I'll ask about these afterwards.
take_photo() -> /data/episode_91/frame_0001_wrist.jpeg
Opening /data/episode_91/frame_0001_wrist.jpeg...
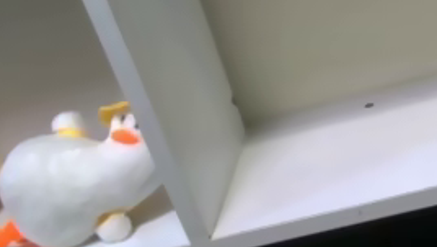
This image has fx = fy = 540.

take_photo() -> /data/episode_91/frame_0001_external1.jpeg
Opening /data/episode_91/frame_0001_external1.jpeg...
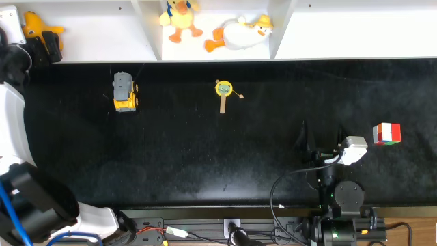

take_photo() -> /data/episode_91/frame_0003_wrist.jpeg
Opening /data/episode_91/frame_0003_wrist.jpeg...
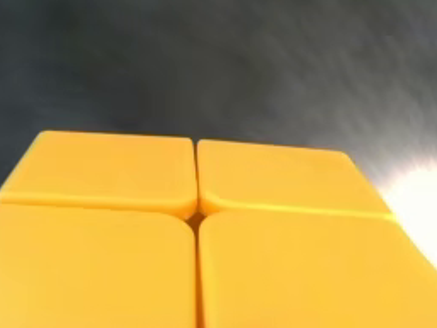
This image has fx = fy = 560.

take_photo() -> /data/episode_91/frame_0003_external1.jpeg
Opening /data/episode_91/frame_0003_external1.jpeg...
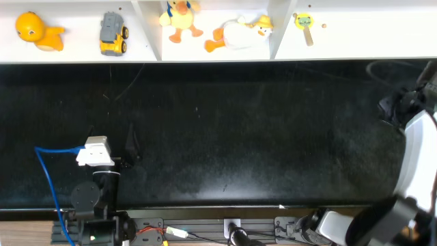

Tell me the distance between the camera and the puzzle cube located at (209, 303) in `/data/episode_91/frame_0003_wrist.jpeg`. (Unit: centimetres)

5.8

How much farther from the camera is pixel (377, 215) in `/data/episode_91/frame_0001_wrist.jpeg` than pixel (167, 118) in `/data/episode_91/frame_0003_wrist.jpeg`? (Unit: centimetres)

7.3

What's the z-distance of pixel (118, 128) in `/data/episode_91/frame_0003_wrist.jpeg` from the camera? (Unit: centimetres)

22.2

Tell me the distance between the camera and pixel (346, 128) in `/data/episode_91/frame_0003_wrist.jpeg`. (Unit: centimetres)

22.2

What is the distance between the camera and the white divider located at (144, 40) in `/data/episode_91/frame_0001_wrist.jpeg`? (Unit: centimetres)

32.1

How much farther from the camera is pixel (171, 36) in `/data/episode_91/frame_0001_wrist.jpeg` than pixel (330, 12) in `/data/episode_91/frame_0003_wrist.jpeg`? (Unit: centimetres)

14.7

